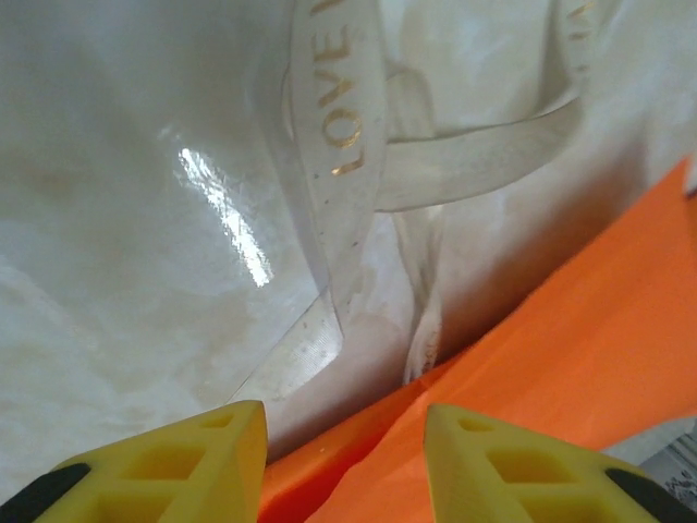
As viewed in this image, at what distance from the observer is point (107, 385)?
15.6 cm

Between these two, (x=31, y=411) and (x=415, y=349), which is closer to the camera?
(x=31, y=411)

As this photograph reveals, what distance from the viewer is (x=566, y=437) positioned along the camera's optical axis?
0.936ft

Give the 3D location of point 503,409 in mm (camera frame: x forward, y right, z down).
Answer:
(248, 94, 84)

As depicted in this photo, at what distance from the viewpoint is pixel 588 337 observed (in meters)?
0.249

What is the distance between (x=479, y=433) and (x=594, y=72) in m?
0.163

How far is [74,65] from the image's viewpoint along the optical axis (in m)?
0.100

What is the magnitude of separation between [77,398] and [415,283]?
5.62 inches

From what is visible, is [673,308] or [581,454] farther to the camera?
[673,308]

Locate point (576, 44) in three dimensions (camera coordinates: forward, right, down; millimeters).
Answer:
(159, 88, -83)

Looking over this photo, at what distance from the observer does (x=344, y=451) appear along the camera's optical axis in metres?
0.208

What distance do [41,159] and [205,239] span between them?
0.160 feet

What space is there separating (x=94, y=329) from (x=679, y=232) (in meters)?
0.279

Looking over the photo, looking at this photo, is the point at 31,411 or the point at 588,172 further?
the point at 588,172

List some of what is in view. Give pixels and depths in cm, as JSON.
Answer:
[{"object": "ribbon", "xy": [351, 98], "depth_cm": 13.4}, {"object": "orange paper", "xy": [566, 360], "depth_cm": 25.1}]

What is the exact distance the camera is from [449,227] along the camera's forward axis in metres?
0.186

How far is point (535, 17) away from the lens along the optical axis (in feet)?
0.475

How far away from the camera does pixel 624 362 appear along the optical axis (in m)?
0.272
